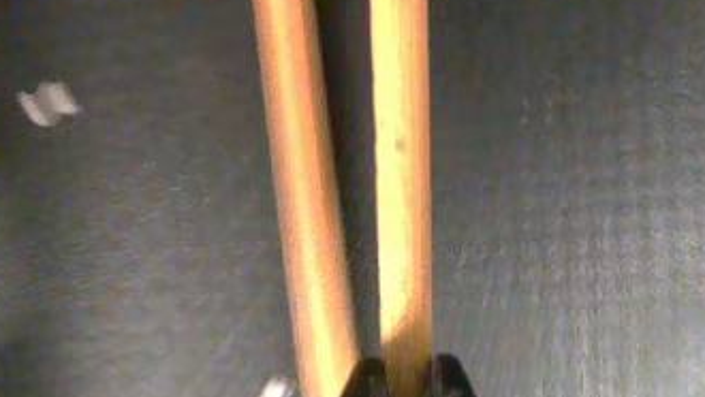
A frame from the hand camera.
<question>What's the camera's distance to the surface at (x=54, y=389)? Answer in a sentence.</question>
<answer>Relative to the camera, the surface at (x=54, y=389) sits at a depth of 15.7 cm.</answer>
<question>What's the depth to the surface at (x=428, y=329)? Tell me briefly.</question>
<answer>The surface at (x=428, y=329) is at a depth of 13.6 cm.</answer>
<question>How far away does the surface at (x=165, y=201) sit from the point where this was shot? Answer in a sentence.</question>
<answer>The distance from the camera to the surface at (x=165, y=201) is 14.2 cm.</answer>
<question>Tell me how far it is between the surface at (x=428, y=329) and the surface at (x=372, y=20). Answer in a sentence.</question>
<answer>Between the surface at (x=428, y=329) and the surface at (x=372, y=20), the distance is 6.0 cm.</answer>
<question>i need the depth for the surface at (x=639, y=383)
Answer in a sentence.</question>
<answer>Relative to the camera, the surface at (x=639, y=383) sits at a depth of 13.4 cm.</answer>
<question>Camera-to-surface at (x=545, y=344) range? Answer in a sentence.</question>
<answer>The estimated depth of the surface at (x=545, y=344) from the camera is 13.6 cm.</answer>
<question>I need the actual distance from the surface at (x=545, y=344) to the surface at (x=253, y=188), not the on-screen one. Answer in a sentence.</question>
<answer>Taking depth into account, the surface at (x=545, y=344) and the surface at (x=253, y=188) are 6.5 cm apart.</answer>
